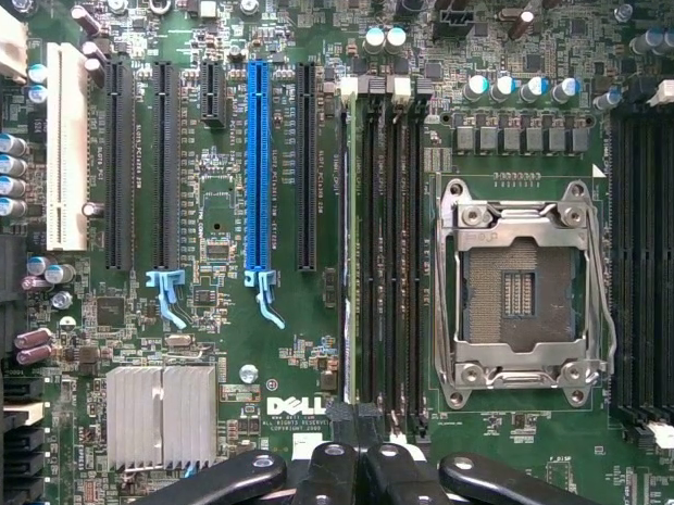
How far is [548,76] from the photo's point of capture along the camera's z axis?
7.76 inches

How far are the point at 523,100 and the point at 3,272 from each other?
9.29 inches

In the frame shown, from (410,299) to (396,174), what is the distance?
0.056m

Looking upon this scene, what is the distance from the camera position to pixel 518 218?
0.624 feet

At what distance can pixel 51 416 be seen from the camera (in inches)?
7.35

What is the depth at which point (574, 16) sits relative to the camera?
0.198 metres

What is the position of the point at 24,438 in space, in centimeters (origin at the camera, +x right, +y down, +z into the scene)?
(-13.4, 8.0, 17.9)

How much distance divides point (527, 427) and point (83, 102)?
0.808 ft

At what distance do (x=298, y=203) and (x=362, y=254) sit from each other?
0.036 metres

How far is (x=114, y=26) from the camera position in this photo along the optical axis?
0.624 feet

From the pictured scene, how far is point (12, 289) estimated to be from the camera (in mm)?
174

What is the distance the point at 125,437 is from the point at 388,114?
0.179m

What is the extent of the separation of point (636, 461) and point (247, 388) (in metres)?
0.183

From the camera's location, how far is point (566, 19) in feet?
0.650

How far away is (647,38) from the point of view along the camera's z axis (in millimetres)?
193

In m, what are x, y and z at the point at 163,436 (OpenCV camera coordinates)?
(-0.074, 0.078, 0.179)

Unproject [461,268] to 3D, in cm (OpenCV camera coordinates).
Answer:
(5.6, 0.7, 19.2)

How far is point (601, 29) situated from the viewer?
0.199m
